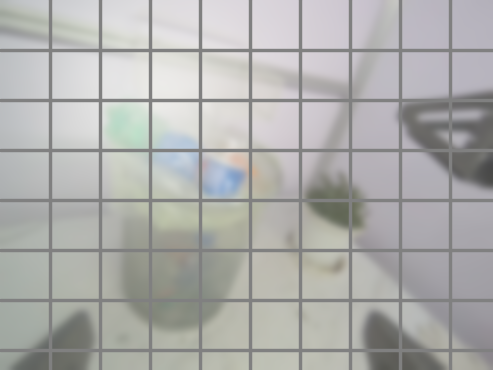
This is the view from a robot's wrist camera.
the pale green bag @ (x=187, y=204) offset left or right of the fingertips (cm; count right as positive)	-4.8
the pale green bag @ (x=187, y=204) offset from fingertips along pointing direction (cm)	21.2
